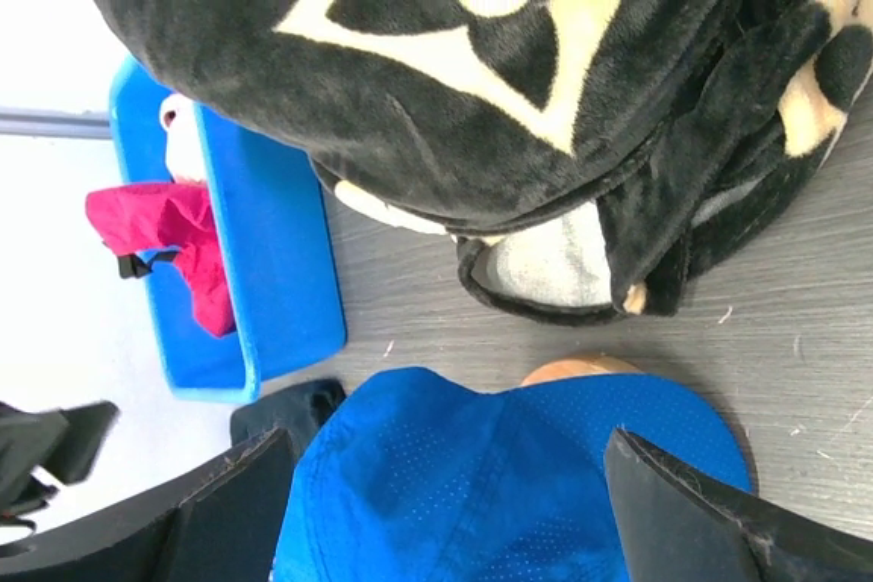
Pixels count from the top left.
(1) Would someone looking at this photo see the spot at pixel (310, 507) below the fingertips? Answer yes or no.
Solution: yes
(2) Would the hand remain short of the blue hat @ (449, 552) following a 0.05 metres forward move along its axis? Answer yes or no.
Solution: no
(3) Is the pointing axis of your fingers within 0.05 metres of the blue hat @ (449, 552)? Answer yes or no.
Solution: no
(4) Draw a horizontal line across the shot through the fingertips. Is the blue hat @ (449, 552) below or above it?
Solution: below
